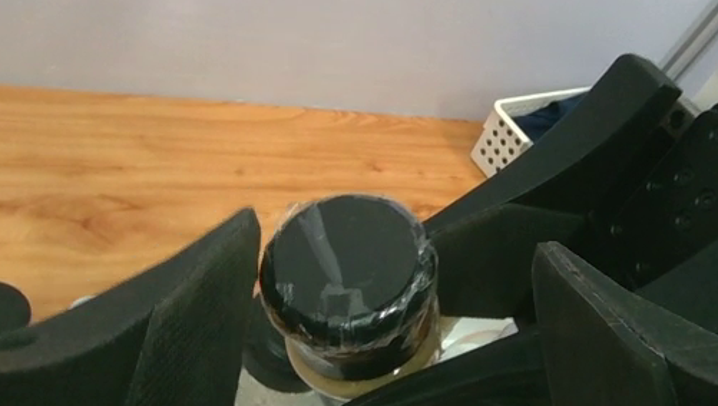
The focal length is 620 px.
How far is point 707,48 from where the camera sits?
0.798m

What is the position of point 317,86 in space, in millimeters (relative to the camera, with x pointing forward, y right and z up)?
(669, -44, 126)

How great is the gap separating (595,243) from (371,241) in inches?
3.41

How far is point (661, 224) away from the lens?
170 millimetres

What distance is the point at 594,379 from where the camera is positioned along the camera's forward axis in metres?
0.101

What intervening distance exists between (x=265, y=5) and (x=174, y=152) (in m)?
0.158

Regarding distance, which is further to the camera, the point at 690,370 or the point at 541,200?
the point at 541,200

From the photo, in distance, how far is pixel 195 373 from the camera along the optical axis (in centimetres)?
9.5

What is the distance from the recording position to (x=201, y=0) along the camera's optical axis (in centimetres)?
54.4

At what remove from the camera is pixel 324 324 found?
133 millimetres

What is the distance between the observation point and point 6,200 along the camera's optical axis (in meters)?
0.480

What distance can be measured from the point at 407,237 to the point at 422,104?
24.39 inches

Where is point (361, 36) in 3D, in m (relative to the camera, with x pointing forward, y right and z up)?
(0.634, 0.004, 0.172)

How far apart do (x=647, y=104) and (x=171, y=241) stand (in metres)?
0.417

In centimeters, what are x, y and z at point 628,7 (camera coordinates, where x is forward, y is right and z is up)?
(72.9, 33.4, 24.2)

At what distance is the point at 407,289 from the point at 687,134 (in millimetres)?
95

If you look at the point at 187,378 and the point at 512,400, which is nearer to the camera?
the point at 187,378

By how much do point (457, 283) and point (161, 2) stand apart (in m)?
0.439

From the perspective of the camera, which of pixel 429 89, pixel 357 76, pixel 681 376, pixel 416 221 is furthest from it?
pixel 429 89

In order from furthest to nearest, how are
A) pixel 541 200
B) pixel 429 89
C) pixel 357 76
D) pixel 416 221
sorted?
pixel 429 89 > pixel 357 76 > pixel 541 200 > pixel 416 221

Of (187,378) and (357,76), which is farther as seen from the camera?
(357,76)

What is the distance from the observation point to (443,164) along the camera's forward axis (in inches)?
28.15

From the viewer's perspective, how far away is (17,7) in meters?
0.501
